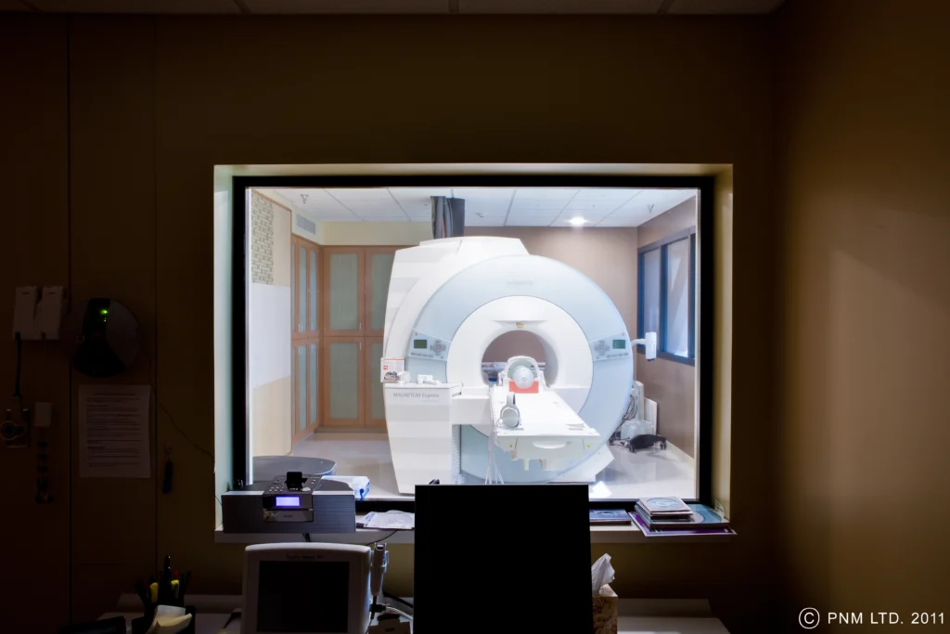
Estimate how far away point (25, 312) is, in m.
1.688
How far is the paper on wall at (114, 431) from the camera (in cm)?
172.8
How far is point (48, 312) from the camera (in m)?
1.688
